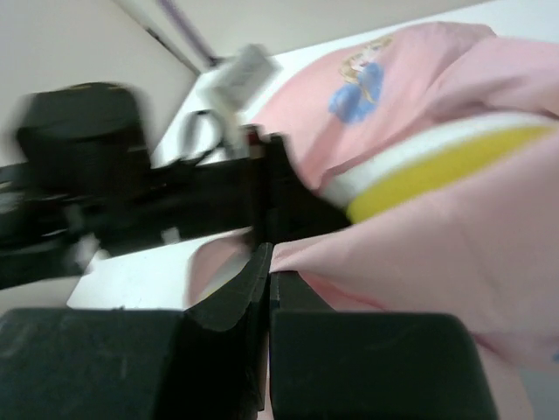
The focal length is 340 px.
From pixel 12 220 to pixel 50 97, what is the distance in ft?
0.264

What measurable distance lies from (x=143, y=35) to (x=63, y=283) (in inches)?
25.42

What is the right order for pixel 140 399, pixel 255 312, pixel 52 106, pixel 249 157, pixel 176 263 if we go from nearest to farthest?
1. pixel 140 399
2. pixel 255 312
3. pixel 52 106
4. pixel 249 157
5. pixel 176 263

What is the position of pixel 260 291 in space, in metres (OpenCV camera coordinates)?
(-0.007, 0.022, 0.091)

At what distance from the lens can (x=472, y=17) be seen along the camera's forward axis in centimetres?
51.9

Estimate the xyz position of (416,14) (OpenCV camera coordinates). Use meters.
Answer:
(0.220, -0.329, 0.579)

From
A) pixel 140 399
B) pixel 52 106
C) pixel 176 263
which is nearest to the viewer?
pixel 140 399

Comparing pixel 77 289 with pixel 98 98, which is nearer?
pixel 98 98

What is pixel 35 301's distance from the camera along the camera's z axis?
74.3 cm

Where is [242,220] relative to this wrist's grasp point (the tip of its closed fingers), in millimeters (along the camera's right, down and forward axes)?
(-28, -10, 113)

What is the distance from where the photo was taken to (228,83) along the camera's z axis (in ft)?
0.742

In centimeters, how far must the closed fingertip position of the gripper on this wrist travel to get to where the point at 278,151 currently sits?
11.3

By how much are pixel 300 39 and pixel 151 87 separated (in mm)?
431

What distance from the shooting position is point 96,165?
0.187m

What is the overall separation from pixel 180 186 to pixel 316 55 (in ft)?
1.867

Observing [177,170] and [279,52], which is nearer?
[177,170]

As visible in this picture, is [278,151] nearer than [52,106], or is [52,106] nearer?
[52,106]

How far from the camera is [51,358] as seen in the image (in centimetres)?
3.1

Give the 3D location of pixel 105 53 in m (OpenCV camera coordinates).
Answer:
(-0.440, -0.370, 0.819)

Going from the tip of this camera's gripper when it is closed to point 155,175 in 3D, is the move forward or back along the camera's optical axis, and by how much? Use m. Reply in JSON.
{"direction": "forward", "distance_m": 0.073}

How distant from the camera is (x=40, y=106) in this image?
0.180 m

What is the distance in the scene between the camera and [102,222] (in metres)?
0.226

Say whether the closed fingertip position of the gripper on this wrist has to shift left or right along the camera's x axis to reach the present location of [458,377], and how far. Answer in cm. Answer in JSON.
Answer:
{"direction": "right", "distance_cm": 2.1}

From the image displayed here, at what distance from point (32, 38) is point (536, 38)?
91.1 centimetres

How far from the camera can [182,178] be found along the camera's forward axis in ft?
0.787

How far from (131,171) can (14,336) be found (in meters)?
0.184

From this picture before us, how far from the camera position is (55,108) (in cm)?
18.1
